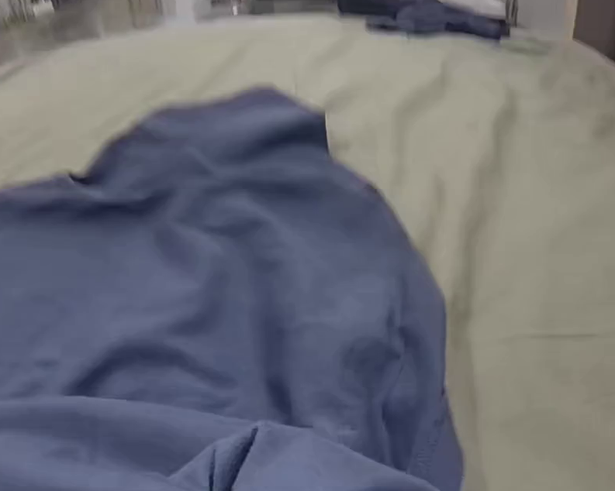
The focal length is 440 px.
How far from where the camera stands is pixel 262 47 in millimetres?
601

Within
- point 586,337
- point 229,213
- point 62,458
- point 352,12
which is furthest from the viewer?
point 352,12

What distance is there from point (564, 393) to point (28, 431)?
0.234 meters

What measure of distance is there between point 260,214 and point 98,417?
6.02 inches

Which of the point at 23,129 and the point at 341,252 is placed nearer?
the point at 341,252

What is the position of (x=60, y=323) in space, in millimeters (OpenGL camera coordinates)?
(-127, -37, -201)

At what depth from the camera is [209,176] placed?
289mm

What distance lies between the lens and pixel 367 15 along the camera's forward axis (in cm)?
77.6

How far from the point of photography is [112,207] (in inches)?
10.67

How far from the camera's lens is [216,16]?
3157 mm

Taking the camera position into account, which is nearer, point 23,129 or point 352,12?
point 23,129

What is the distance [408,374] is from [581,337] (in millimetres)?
112

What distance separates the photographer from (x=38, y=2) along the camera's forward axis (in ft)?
16.293

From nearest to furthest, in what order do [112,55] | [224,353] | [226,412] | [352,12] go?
[226,412], [224,353], [112,55], [352,12]

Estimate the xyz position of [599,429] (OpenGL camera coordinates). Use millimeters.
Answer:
(142, -76, -169)

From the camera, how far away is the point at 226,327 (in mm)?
198

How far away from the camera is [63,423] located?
131mm

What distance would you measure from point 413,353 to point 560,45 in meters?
0.862

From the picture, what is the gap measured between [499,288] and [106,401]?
0.673 ft

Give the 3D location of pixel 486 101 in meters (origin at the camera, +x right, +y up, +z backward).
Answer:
(0.194, 0.160, -0.448)

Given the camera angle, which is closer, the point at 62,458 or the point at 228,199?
the point at 62,458

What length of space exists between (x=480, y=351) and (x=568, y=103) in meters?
0.433

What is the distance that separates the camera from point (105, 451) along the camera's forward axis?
12.9 centimetres
